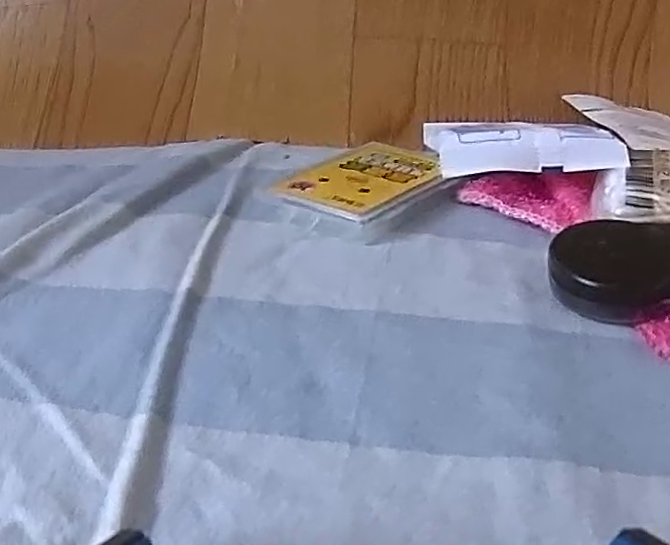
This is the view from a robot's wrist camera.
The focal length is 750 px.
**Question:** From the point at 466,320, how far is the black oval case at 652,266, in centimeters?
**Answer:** approximately 6.9 cm

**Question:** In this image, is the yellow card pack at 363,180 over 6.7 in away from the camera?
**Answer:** yes

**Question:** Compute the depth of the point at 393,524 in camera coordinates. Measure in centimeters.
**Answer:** approximately 17.2 cm

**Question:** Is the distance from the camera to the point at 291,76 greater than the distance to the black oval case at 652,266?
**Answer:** yes

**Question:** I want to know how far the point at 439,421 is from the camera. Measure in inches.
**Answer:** approximately 8.0 in

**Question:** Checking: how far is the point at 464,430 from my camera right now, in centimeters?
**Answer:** approximately 20.0 cm

